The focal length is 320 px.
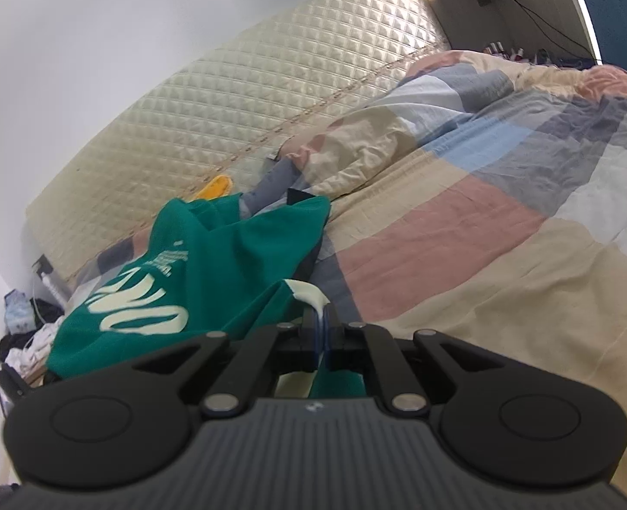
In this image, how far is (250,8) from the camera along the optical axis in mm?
932

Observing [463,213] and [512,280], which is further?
[463,213]

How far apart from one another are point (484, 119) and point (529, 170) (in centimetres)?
25.5

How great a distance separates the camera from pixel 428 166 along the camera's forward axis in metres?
0.546

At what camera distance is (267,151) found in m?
1.035

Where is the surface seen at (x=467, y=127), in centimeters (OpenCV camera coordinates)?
(32.7, -26.6, 58.1)

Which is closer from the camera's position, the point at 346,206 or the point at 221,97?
the point at 346,206

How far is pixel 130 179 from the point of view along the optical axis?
988 millimetres

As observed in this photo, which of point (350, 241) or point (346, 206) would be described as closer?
point (350, 241)

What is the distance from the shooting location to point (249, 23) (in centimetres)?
95.4

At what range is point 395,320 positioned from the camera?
313mm

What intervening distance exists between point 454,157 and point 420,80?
0.247 metres

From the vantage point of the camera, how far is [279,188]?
712mm

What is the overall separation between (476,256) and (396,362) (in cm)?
29.7

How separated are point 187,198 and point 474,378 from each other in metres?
1.112

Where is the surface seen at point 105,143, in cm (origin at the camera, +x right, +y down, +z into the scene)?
(-75.6, -39.0, 92.9)

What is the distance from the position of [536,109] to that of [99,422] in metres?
0.752

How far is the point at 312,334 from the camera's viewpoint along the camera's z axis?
0.341ft

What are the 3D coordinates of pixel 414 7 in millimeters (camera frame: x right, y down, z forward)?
(396, -966, 937)

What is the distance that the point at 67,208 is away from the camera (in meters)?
0.981

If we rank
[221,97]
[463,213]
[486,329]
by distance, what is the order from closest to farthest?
[486,329]
[463,213]
[221,97]

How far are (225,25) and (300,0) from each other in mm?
305

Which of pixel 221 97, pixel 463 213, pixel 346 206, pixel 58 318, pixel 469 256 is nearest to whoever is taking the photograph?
pixel 469 256
